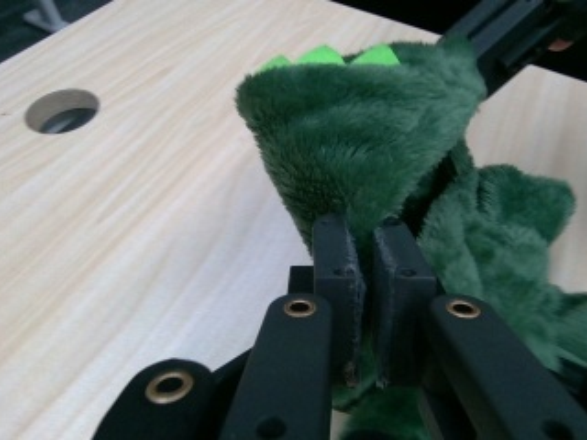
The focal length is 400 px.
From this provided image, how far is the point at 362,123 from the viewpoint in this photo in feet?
0.312

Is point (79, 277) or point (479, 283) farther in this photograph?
point (79, 277)

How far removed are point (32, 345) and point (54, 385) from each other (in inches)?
0.99

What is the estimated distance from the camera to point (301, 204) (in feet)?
0.371

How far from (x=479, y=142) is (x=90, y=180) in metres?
0.270

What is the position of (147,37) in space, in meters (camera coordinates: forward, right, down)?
(0.356, -0.127, -0.160)

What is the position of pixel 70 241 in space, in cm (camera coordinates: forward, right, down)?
(23.6, -12.7, 1.2)

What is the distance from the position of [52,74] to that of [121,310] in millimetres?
223

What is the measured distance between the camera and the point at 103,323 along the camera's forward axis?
0.681 ft

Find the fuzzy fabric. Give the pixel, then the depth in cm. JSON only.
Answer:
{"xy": [354, 138], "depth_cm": 9.6}

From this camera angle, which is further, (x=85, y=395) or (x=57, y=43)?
(x=57, y=43)

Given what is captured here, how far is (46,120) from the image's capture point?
310mm

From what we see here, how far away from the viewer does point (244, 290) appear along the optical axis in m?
0.218

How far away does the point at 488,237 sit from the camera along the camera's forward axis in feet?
0.365

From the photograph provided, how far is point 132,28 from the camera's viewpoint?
36.5 centimetres

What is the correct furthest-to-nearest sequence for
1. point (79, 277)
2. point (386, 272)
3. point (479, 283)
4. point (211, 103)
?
point (211, 103) > point (79, 277) > point (479, 283) > point (386, 272)

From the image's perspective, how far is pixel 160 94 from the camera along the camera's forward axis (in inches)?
12.30

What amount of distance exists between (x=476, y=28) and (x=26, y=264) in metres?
0.247
